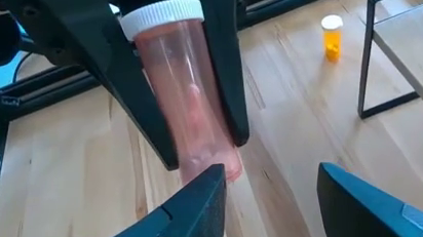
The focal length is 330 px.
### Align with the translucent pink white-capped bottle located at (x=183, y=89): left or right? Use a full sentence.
Relative to the end effector, the translucent pink white-capped bottle located at (x=183, y=89) falls on the left.

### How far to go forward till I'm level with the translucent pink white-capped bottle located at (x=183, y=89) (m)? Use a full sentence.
Counting only the direction the gripper points, the translucent pink white-capped bottle located at (x=183, y=89) is ahead of the jaw tips by 0.013 m.

